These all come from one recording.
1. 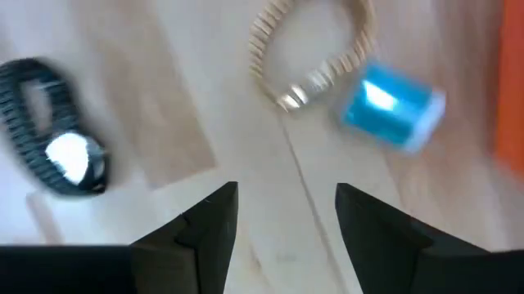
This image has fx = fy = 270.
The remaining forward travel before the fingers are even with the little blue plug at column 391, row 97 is 1.9 centimeters.
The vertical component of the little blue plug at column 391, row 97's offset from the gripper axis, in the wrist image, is 3.6 centimeters up.
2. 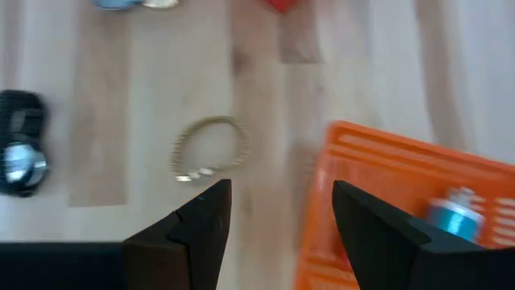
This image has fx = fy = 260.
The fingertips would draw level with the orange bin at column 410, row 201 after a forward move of 9.4 centimeters.
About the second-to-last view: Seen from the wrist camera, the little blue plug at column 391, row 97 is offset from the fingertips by 4.5 centimeters to the right.
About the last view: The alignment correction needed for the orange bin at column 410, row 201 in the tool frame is 11.8 centimeters to the right and 6.5 centimeters down.
